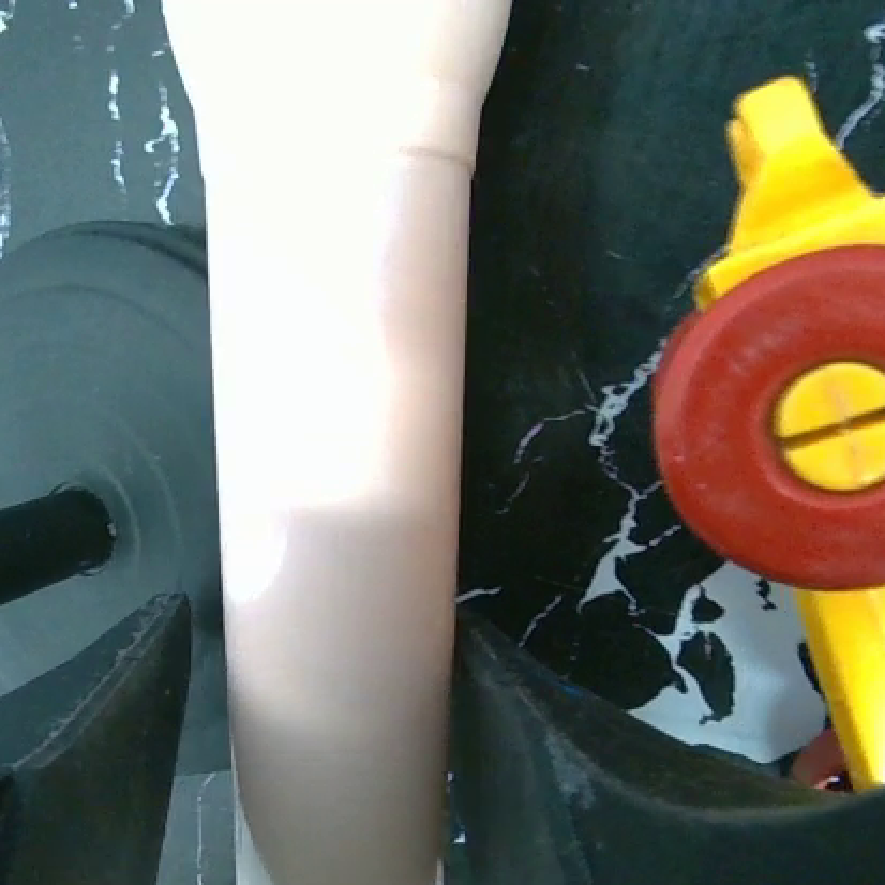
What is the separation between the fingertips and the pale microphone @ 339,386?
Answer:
Estimated at 57 mm.
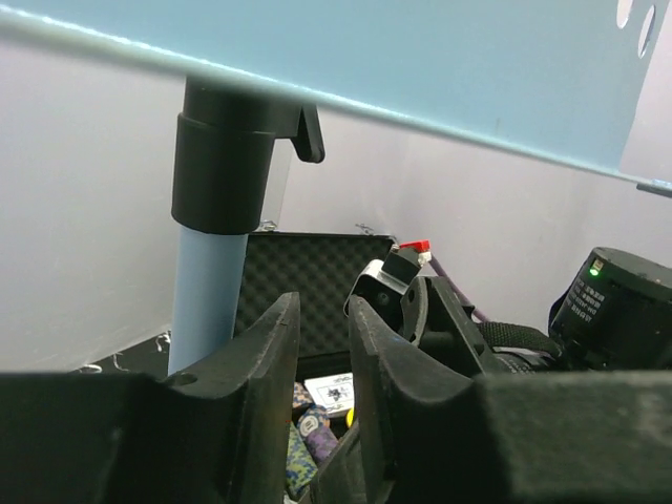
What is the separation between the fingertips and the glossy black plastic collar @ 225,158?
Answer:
Estimated at 66 mm.
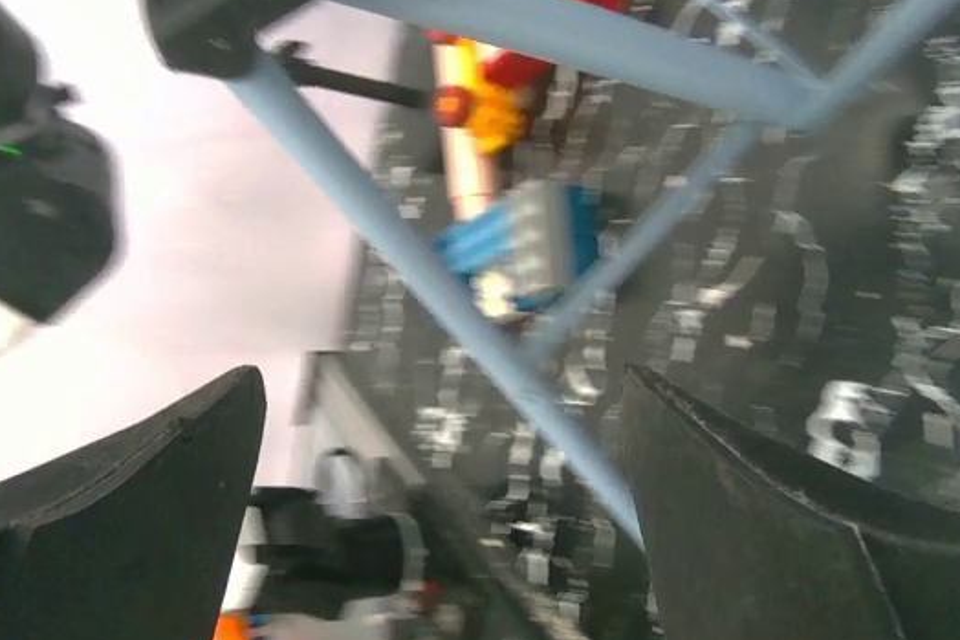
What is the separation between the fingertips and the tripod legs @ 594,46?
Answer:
Estimated at 114 mm.
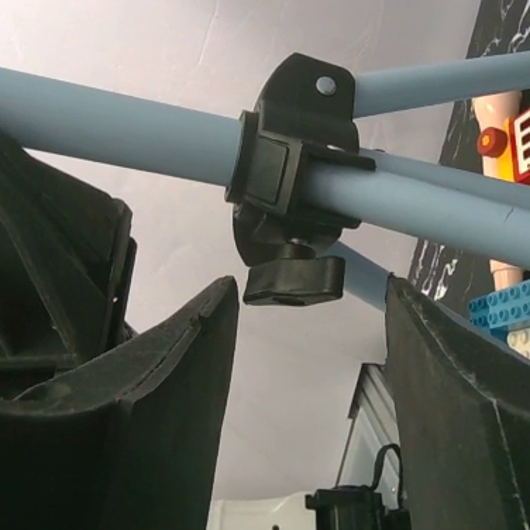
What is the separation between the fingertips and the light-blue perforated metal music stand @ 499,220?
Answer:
Estimated at 52 mm.
